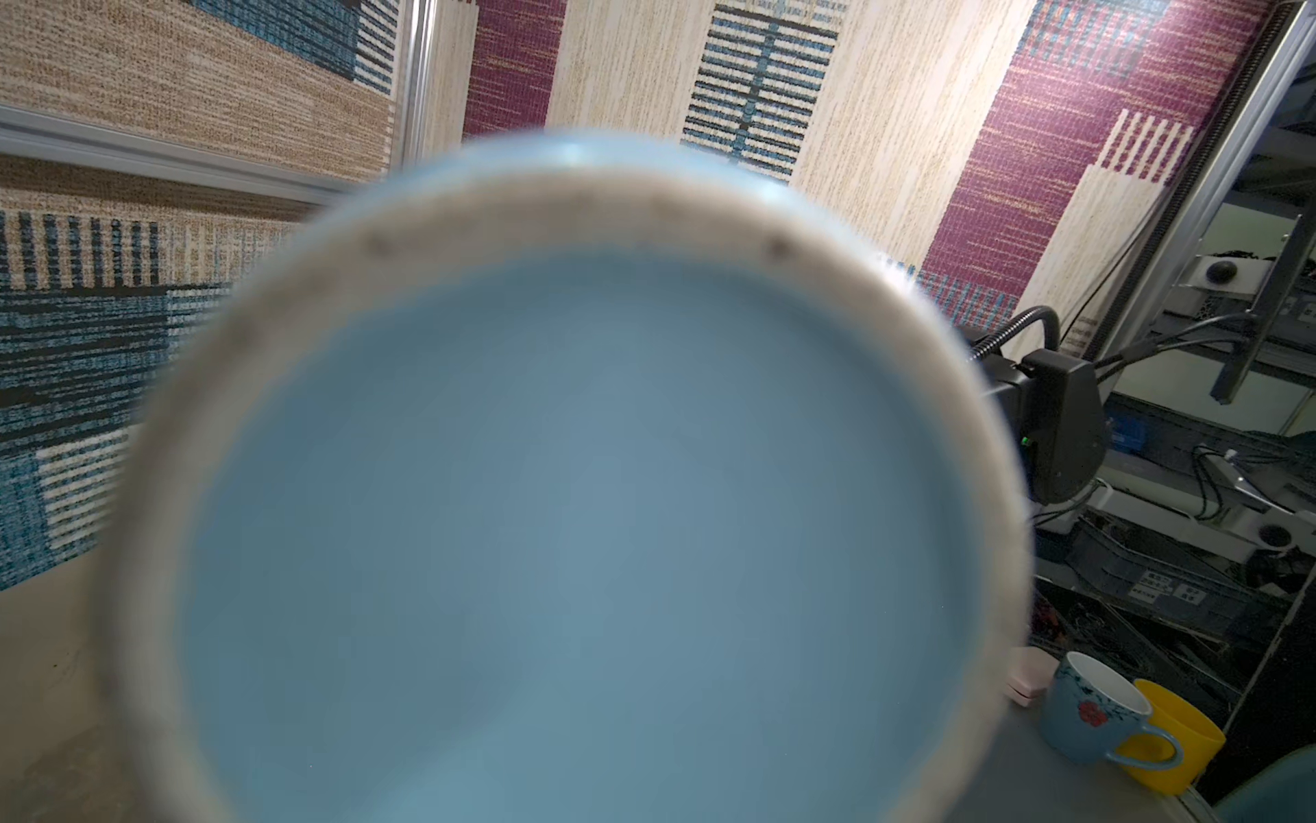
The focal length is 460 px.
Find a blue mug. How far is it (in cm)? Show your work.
Pixel: (1094, 710)
Endpoints: (1086, 763), (1136, 689)
Span in pixels = √((1136 − 1086)² + (763 − 689)²) = 89 px
True span ≈ 10.7 cm
Depth = focal length × true span / span in pixels = 460 × 10.7 / 89 = 55.3 cm
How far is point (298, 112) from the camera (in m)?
0.564
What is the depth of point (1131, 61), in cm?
54.2
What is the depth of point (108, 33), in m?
0.392
